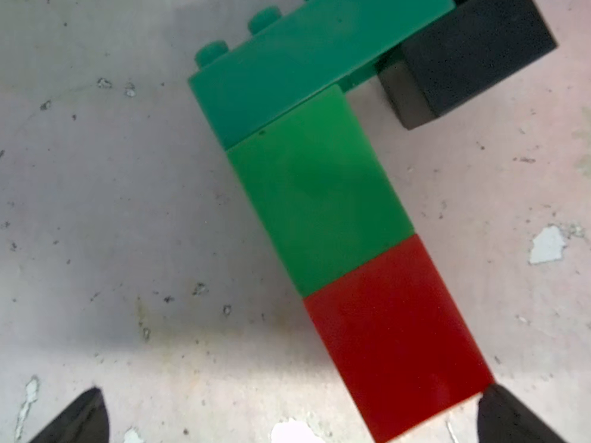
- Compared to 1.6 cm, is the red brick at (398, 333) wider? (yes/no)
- yes
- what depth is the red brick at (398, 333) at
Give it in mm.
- 90 mm
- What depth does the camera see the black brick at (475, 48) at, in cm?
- 9.4 cm
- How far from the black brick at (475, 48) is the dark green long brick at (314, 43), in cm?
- 3.8 cm
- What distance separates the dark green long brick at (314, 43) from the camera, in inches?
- 3.7 in
